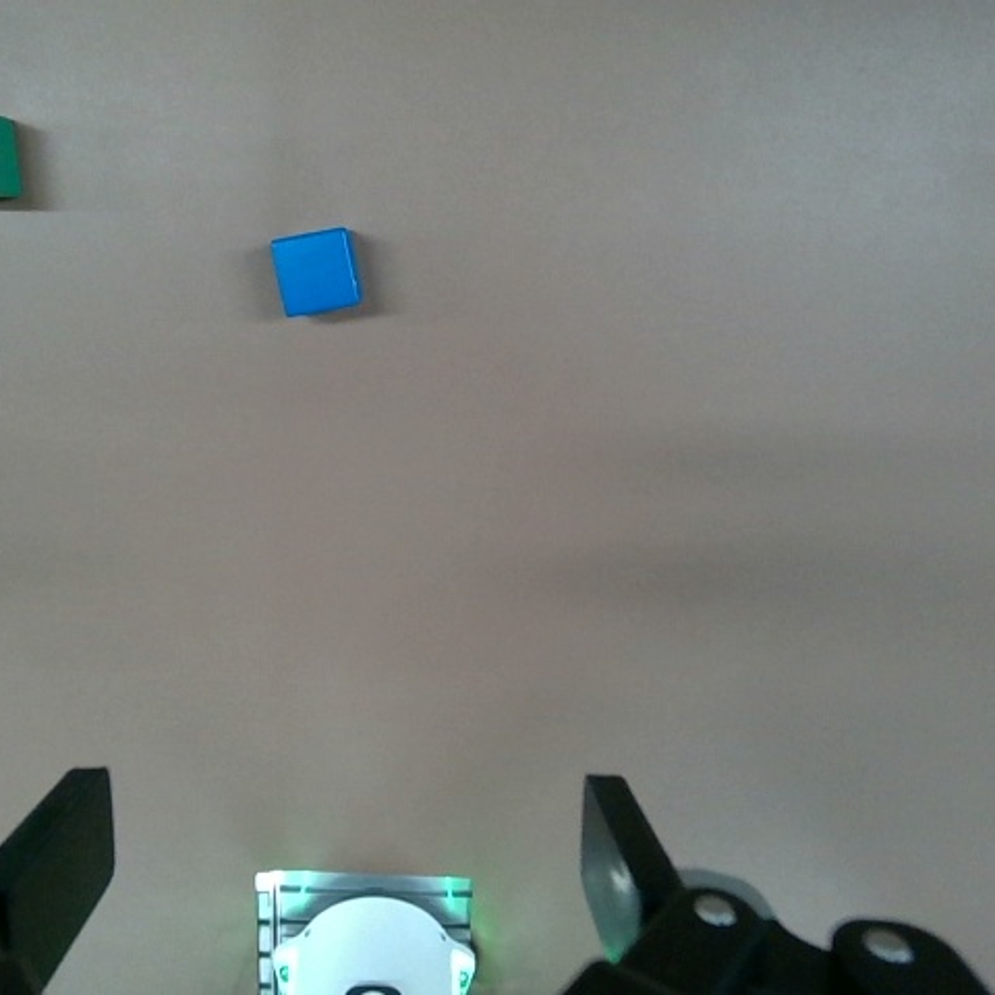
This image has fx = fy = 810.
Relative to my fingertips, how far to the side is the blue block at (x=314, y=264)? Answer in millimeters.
left 47
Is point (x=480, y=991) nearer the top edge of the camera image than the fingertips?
no
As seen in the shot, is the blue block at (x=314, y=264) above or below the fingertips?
above
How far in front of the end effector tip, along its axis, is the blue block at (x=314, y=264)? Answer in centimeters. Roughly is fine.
37
